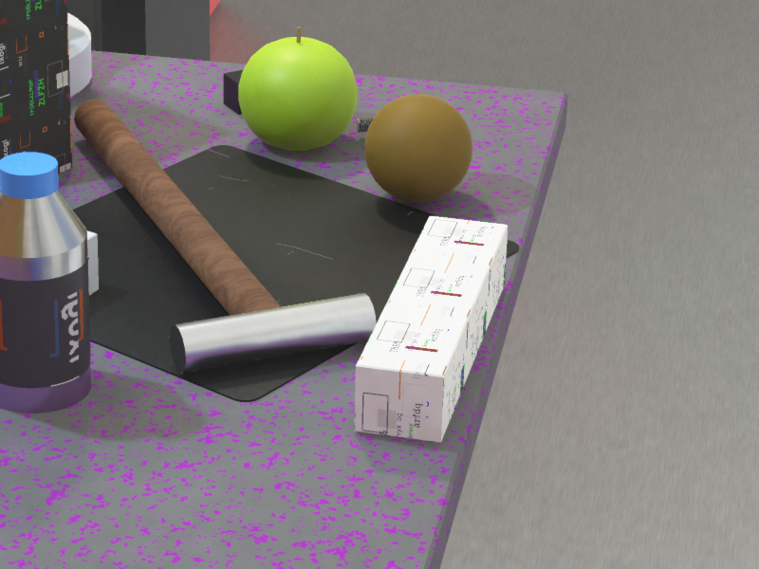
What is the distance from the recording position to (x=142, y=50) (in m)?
3.401

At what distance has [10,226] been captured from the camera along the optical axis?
127.7 cm

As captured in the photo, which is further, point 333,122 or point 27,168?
point 333,122

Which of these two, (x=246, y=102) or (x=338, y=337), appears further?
(x=246, y=102)

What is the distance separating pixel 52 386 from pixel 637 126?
251.4 centimetres

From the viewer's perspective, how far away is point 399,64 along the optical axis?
3.950 meters

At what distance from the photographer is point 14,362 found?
4.269 ft

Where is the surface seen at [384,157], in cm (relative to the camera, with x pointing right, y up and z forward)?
(0.3, 7.7, 153.0)

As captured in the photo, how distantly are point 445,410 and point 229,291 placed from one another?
0.168 m

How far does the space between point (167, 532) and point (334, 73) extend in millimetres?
469

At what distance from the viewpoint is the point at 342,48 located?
400.3 centimetres

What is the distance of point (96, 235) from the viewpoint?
4.677 feet

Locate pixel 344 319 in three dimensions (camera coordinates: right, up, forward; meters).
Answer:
(-0.019, -0.019, 1.373)

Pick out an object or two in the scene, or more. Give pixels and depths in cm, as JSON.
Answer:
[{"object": "box", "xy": [431, 330], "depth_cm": 132.2}, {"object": "hammer", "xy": [219, 268], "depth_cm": 141.8}]

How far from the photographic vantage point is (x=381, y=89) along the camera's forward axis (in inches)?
68.26

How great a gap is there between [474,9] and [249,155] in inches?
102.23

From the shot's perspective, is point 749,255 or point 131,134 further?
point 749,255

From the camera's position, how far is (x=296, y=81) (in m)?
1.590
